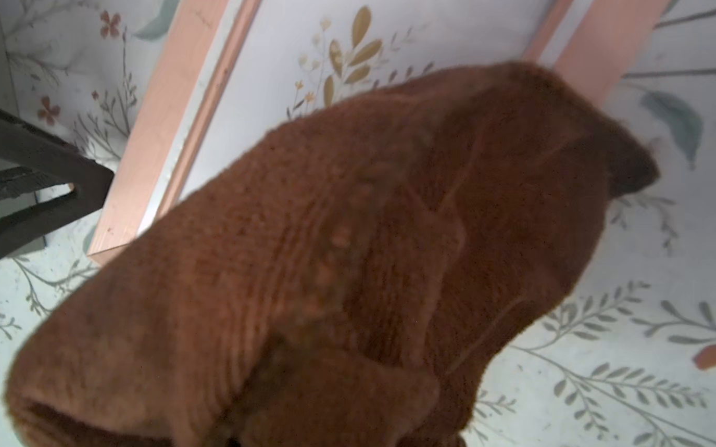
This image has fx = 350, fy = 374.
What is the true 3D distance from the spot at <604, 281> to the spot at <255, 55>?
roughly 6.2 in
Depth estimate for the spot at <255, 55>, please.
roughly 5.5 in
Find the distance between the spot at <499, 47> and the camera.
roughly 5.4 in
